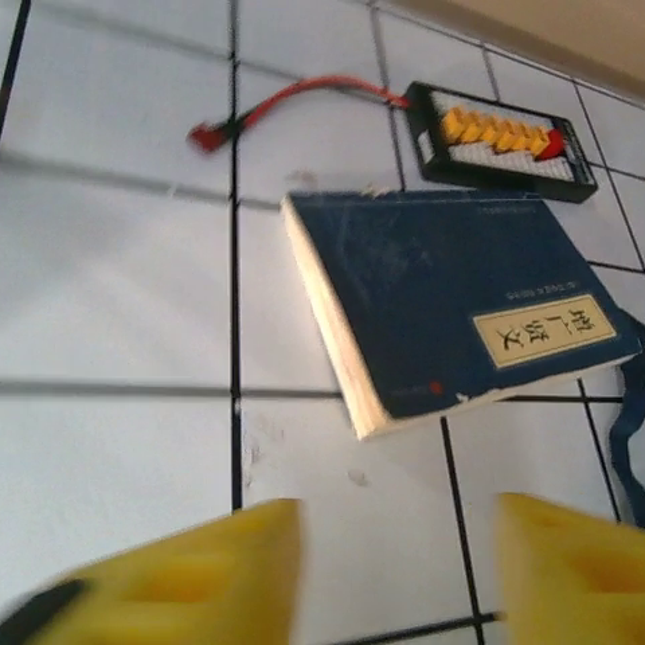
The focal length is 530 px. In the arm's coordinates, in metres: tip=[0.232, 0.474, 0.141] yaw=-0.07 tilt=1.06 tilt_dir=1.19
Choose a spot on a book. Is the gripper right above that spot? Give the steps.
Book: at (456, 298)
Where the gripper would land: (227, 580)
Error right in the picture ≈ 0.095 m
Error up in the picture ≈ 0.134 m
Picture right, in the arm's axes = (cos(yaw), sin(yaw)) = (cos(-0.07), sin(-0.07)) = (0.998, -0.070)
Picture up, in the arm's axes = (-sin(yaw), cos(yaw)) = (0.070, 0.998)
Move = error right × picture right + error up × picture up = 0.095 × (0.998, -0.070) + 0.134 × (0.070, 0.998) = (0.104, 0.127) m
Goal = tip + move = (0.232, 0.474) + (0.104, 0.127) = (0.336, 0.601) m
Length of the move = √(0.104² + 0.127²) = 0.164 m
Lined up (within 0.02 m)? 0.164 ≥ 0.02, so no
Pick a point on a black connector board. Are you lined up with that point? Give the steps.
Black connector board: at (470, 161)
Where the gripper would land: (227, 580)
Error right in the picture ≈ 0.112 m
Error up in the picture ≈ 0.237 m
Picture right, in the arm's axes = (cos(yaw), sin(yaw)) = (cos(-0.07), sin(-0.07)) = (0.998, -0.070)
Picture up, in the arm's axes = (-sin(yaw), cos(yaw)) = (0.070, 0.998)
Move = error right × picture right + error up × picture up = 0.112 × (0.998, -0.070) + 0.237 × (0.070, 0.998) = (0.128, 0.229) m
Goal = tip + move = (0.232, 0.474) + (0.128, 0.229) = (0.360, 0.703) m
Length of the move = √(0.128² + 0.229²) = 0.262 m
Lined up (within 0.02 m)? 0.262 ≥ 0.02, so no
